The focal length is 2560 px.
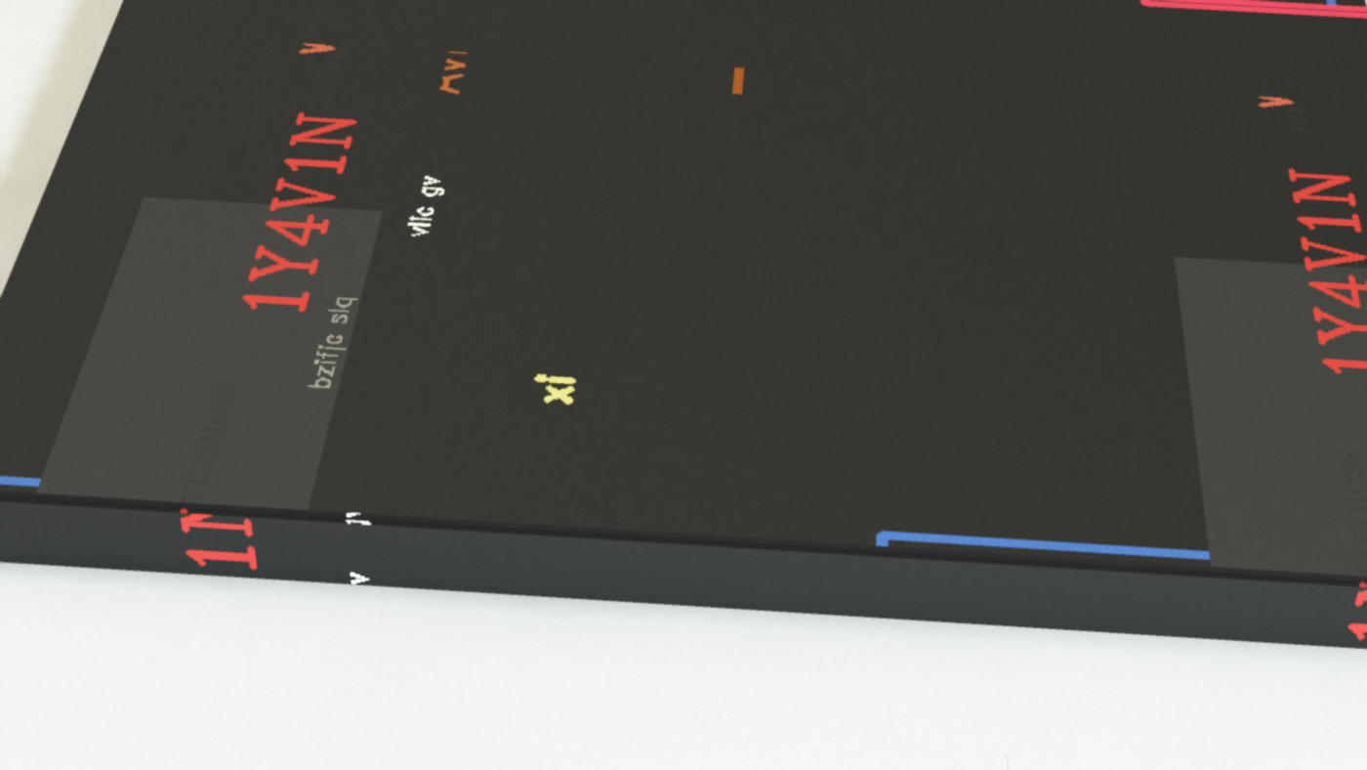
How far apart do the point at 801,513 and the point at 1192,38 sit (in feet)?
0.43

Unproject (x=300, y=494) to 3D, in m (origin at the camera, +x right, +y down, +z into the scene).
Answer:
(-0.050, 0.014, 0.336)

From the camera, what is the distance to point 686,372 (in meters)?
0.36

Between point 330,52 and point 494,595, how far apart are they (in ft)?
0.37

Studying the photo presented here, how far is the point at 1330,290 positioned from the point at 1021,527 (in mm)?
70

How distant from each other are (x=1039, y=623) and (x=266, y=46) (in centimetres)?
16.1

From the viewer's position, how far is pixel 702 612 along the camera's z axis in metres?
0.34

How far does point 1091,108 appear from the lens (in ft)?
1.32

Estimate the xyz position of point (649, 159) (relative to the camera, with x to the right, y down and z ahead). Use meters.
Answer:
(-0.005, -0.034, 0.392)

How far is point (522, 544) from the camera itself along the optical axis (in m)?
0.33

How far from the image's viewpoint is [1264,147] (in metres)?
0.40

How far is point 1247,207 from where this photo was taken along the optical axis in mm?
386

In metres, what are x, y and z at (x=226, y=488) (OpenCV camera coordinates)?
(-0.060, 0.014, 0.337)

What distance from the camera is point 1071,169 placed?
0.39 metres

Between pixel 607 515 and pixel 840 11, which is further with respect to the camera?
pixel 840 11

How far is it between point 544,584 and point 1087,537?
0.07 metres

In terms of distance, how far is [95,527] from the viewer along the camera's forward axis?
13.30 inches

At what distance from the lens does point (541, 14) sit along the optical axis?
16.56 inches

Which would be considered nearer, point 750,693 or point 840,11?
point 750,693

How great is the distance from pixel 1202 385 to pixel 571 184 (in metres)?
0.10
